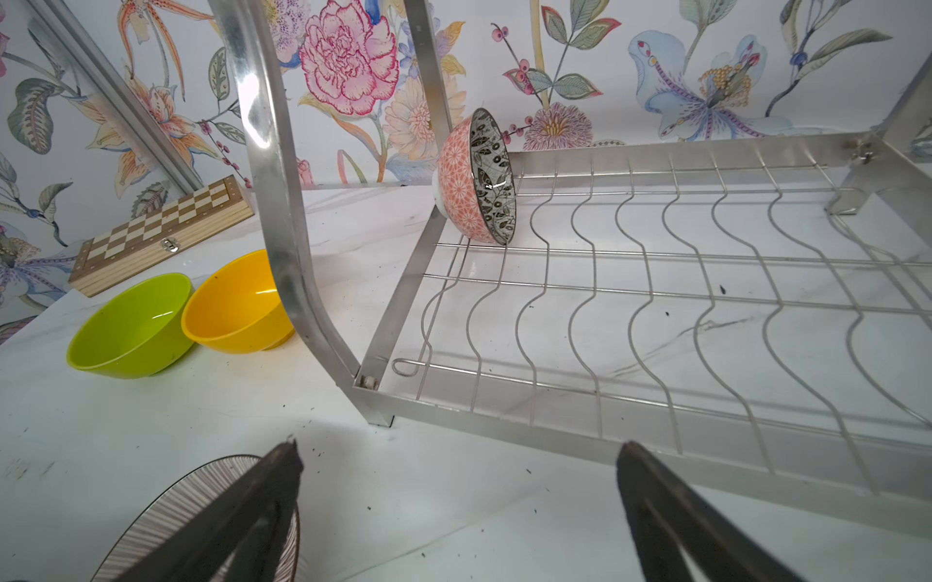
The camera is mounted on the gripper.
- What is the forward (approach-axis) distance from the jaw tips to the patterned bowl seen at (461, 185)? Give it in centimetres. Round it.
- It's 20 cm.
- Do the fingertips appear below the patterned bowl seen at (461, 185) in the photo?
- Yes.
